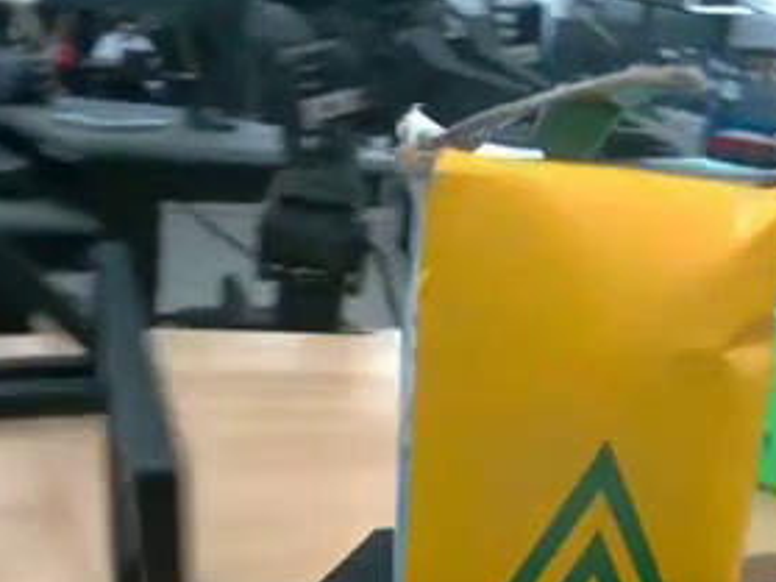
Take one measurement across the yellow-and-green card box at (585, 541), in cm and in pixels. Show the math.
Actual size ≈ 2.5 cm
Endpoints: (399, 524), (739, 556)
Size in pixels = sqrt((739 - 399)^2 + (556 - 524)^2) = 342 px
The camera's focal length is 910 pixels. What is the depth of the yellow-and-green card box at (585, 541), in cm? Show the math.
Distance = focal length * actual size / size in pixels = 910 * 2.5 / 342 = 6.7 cm
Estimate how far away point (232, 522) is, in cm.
22.9
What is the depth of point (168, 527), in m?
0.181
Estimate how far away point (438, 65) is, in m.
0.448
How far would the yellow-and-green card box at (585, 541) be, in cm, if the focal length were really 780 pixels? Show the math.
Distance = focal length * actual size / size in pixels = 780 * 2.5 / 342 = 5.7 cm
